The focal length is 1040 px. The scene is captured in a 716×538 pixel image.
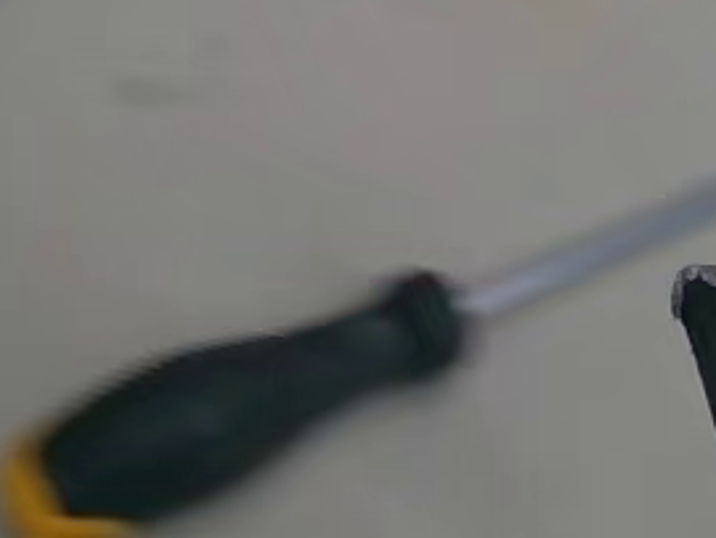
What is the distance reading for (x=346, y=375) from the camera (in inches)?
7.01

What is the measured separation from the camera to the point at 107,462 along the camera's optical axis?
0.165 m

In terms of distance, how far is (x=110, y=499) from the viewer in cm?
16.5

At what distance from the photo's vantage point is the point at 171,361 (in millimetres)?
175

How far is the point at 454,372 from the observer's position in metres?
0.184

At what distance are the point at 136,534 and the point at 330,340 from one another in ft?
0.150

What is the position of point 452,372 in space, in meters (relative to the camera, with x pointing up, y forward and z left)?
(-0.018, 0.184, -0.016)

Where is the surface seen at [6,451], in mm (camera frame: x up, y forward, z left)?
(-31, 172, 60)

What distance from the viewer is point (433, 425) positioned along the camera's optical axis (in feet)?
0.586

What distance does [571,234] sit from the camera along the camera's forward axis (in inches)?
7.93

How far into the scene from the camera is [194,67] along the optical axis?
0.216m

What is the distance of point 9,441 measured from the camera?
172mm

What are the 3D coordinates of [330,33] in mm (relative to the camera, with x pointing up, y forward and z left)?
(51, 223, 6)
